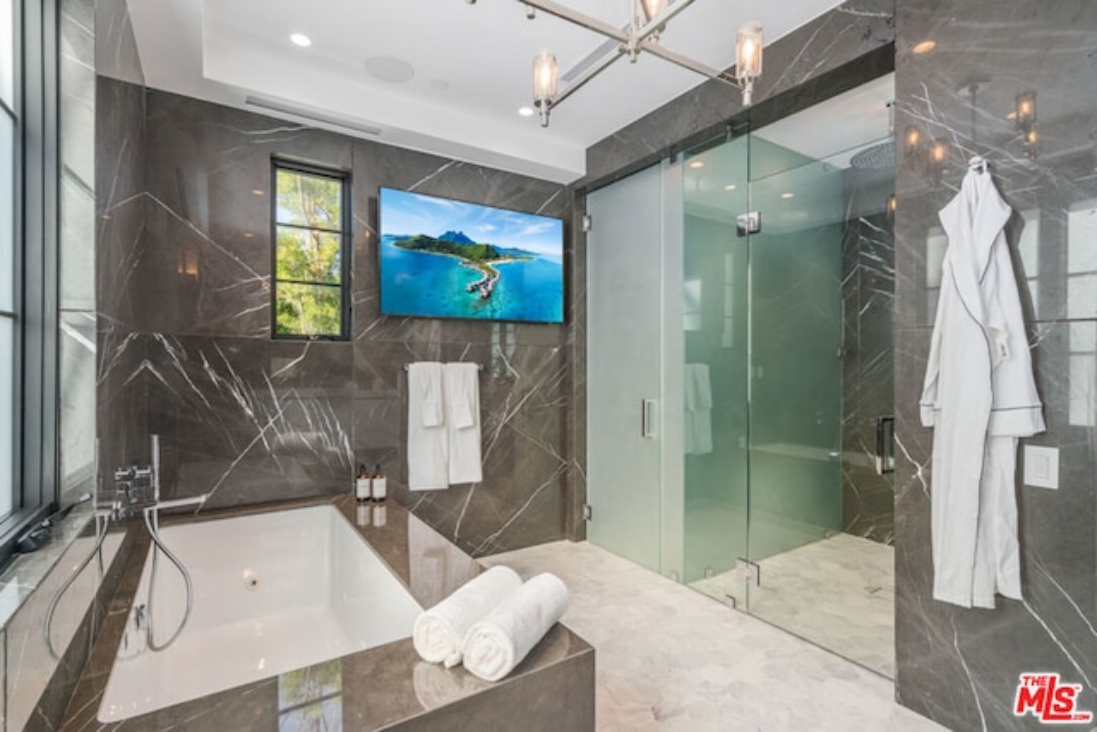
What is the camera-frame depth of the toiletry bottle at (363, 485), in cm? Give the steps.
Edge pixels: (362, 463), (362, 501)
Actual size parallel to the image plane ≈ 21.0 cm
Apparent size = 501 - 463 = 38 px
Focal length ≈ 510 px
Depth = focal length · actual size / apparent size = 510 · 21.0 / 38 = 281.8 cm
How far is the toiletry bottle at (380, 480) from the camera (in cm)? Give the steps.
Edge pixels: (379, 463), (379, 501)
Actual size parallel to the image plane ≈ 20.8 cm
Apparent size = 501 - 463 = 38 px
Depth = focal length · actual size / apparent size = 510 · 20.8 / 38 = 279.2 cm
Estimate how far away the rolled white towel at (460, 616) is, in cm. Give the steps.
Edge pixels: (500, 565), (424, 661)
Actual size parallel to the image plane ≈ 32.1 cm
Apparent size = √((500 - 424)² + (661 - 565)²) = 122 px
Depth = focal length · actual size / apparent size = 510 · 32.1 / 122 = 134.2 cm
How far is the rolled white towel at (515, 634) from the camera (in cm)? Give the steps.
Edge pixels: (468, 672), (561, 579)
Actual size parallel to the image plane ≈ 32.7 cm
Apparent size = √((561 - 468)² + (672 - 579)²) = 132 px
Depth = focal length · actual size / apparent size = 510 · 32.7 / 132 = 126.3 cm
